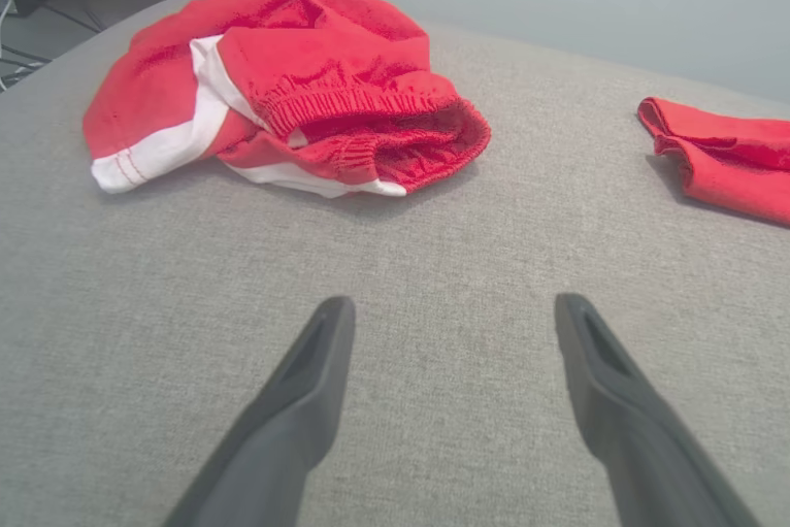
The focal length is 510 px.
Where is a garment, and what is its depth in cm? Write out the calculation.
Location: (277, 78)
Edge pixels: (102, 83), (453, 90)
Apparent span = √((453 − 102)² + (90 − 83)²) = 351 px
Physical span ≈ 17.4 cm
Distance from the camera = focal length × physical span ÷ apparent span = 510 × 17.4 ÷ 351 = 25.3 cm
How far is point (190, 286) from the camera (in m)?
0.197
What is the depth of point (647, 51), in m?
0.763
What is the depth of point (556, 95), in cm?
36.8
